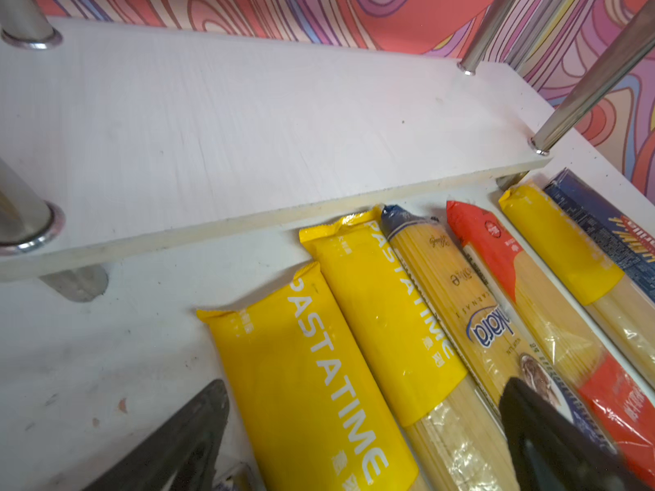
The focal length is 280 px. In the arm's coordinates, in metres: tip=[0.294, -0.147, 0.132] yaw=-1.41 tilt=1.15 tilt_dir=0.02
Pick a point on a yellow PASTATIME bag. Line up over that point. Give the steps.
Yellow PASTATIME bag: pixel (326, 437)
Going straight down, the gripper lands at: (316, 429)
Error right in the image ≈ 0.007 m
Error up in the image ≈ -0.003 m
Image right, in the arm's axes = (cos(yaw), sin(yaw)) = (cos(-1.41), sin(-1.41)) = (0.160, -0.987)
Image up, in the arm's axes = (-sin(yaw), cos(yaw)) = (0.987, 0.160)
Move = error right · image right + error up · image up = 0.007 · (0.160, -0.987) + (-0.003) · (0.987, 0.160) = (-0.002, -0.007) m
Goal = tip + move = (0.294, -0.147) + (-0.002, -0.007) = (0.292, -0.154) m
Distance to move = √((-0.002)² + (-0.007)²) = 0.007 m
Already lined up (within 0.02 m)? 0.007 < 0.02, so yes
